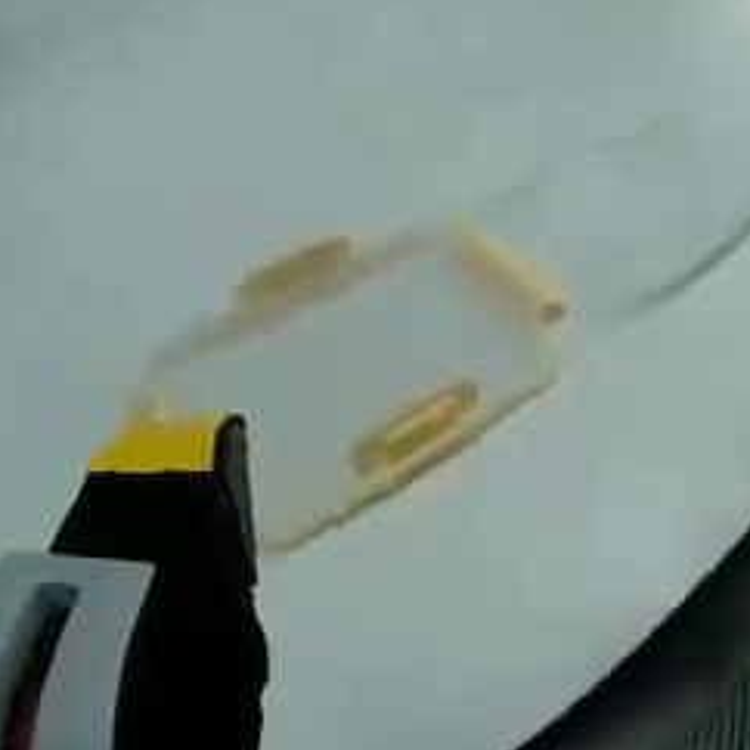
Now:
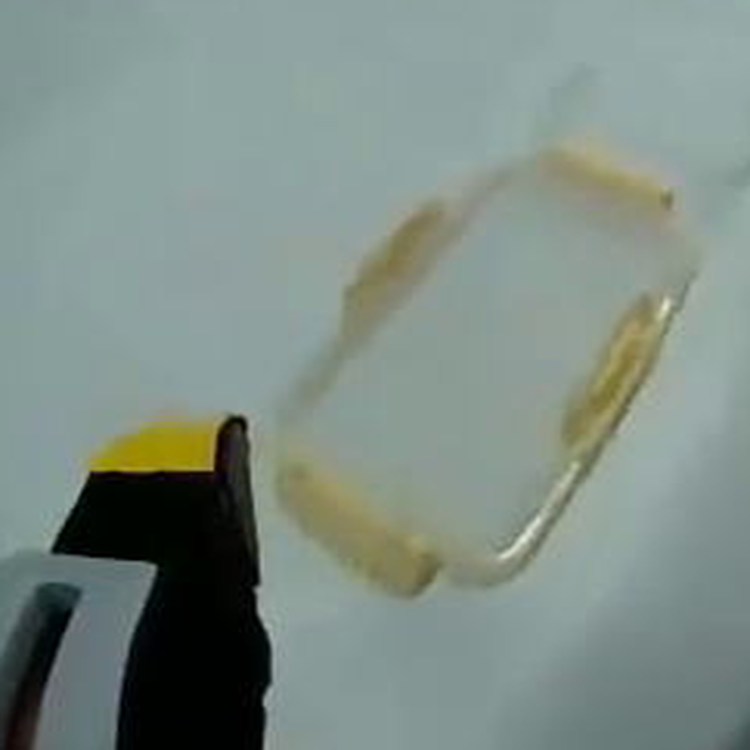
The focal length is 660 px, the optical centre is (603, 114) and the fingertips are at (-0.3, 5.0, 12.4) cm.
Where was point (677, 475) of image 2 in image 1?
[440, 542]
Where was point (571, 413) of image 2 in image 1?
[360, 447]
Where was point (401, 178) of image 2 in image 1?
[340, 212]
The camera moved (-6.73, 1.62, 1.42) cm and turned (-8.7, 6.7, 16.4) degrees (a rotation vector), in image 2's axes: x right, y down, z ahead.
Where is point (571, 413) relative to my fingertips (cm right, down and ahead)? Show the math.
Match in image 1: (360, 447)
Lens distortion: too large to triangulate
Estimated depth: about 19.7 cm
Right of the camera: about -1.0 cm
Down from the camera: about 9.7 cm
Offset = (right, down, depth) - fingertips = (-1.0, 9.7, 19.7) - (-0.3, 5.0, 12.4) = (-0.7, 4.7, 7.3) cm
Between the fingers? no
